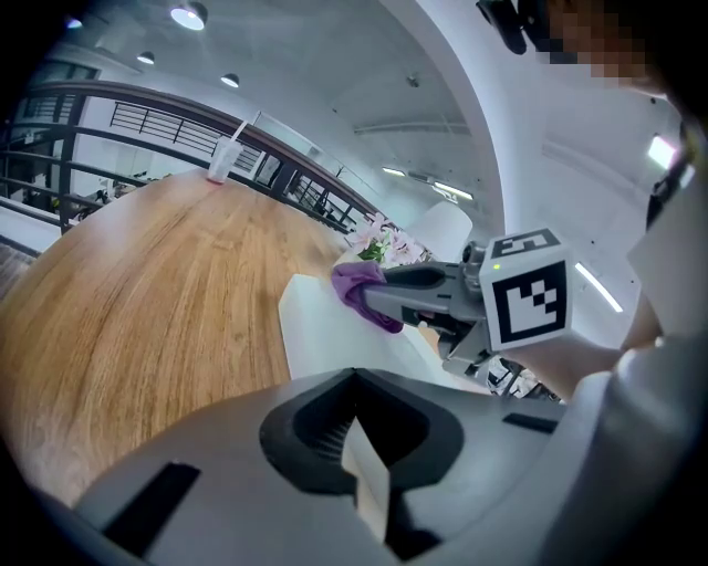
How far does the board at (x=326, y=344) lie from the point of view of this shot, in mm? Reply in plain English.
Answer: From where the picture was taken, the board at (x=326, y=344) is about 139 millimeters away.
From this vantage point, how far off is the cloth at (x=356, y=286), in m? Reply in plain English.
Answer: The distance from the camera to the cloth at (x=356, y=286) is 0.191 meters.
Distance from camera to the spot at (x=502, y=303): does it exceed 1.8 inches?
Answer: Yes.
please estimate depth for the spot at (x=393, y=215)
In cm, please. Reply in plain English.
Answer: The spot at (x=393, y=215) has a depth from the camera of 477.0 centimeters.
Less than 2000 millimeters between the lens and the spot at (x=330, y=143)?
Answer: No.
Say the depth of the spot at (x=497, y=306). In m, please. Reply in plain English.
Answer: From the lens, the spot at (x=497, y=306) is about 0.089 meters away.
